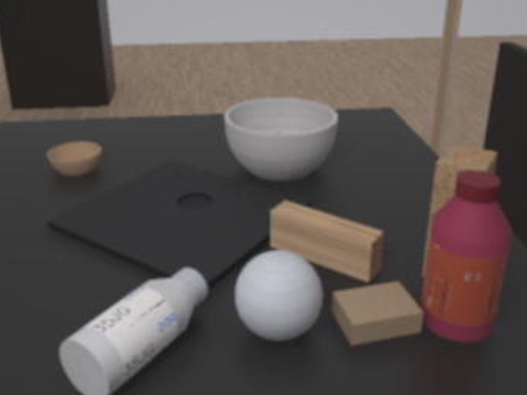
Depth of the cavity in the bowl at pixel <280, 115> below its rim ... 6.4 cm
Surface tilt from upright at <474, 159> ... 90°
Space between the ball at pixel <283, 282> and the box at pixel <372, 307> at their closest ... 1.7 cm
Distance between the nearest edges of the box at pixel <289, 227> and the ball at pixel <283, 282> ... 6.4 cm
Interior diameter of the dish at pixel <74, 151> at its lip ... 6.1 cm
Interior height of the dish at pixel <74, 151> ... 1.7 cm
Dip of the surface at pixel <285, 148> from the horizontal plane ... 84°
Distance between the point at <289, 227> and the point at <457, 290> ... 17.0 cm
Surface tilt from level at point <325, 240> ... 90°
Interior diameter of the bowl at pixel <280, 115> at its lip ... 12.9 cm
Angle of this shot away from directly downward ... 62°
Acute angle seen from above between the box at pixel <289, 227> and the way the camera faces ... 56°
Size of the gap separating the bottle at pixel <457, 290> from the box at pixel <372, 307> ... 0.8 cm
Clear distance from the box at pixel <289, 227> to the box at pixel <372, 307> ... 2.9 cm
